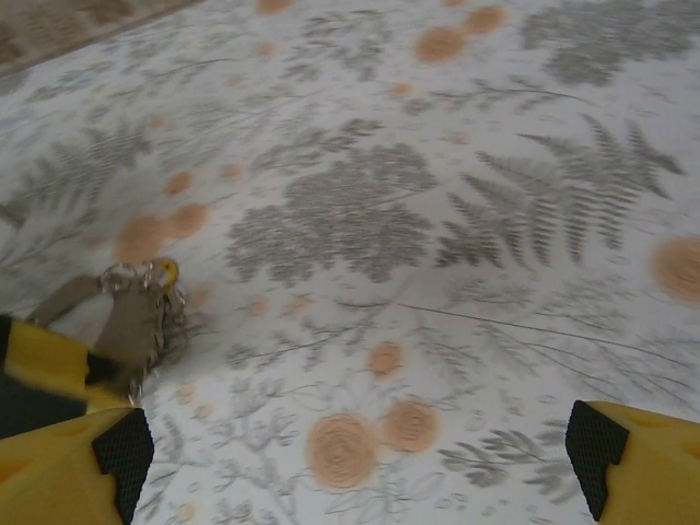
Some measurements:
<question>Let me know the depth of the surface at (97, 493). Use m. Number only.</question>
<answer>0.077</answer>
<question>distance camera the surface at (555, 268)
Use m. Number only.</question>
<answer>0.249</answer>
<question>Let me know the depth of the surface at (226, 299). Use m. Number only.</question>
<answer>0.291</answer>
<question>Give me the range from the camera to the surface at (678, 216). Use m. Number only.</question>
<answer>0.244</answer>
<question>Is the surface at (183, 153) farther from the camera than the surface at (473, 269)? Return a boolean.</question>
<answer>true</answer>
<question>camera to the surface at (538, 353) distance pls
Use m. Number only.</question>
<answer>0.232</answer>
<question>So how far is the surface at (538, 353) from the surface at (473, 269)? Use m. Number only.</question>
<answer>0.060</answer>
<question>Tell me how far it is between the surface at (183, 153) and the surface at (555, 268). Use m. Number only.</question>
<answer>0.298</answer>
